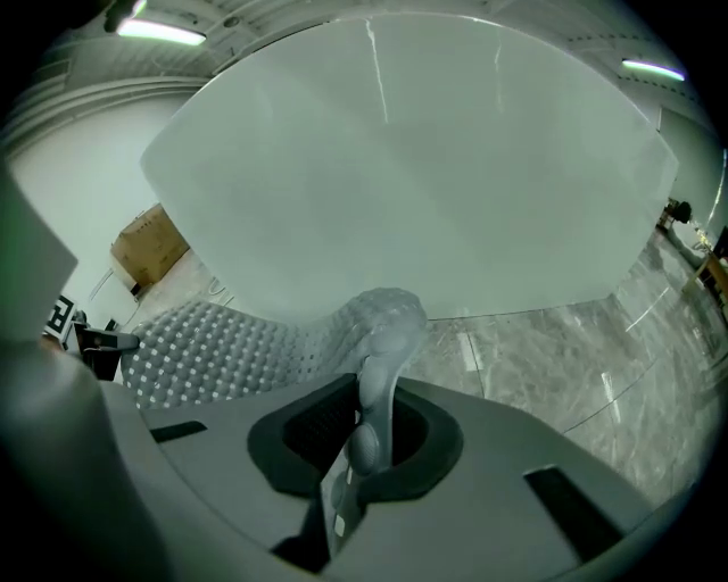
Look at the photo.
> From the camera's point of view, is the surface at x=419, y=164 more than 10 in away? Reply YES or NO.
NO
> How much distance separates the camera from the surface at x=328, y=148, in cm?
17.3 cm
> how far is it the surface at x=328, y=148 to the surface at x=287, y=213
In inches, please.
4.6 in
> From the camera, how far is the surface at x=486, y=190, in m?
0.190 m
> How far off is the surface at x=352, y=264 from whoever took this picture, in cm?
32.0 cm
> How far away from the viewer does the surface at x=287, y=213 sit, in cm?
24.5 cm
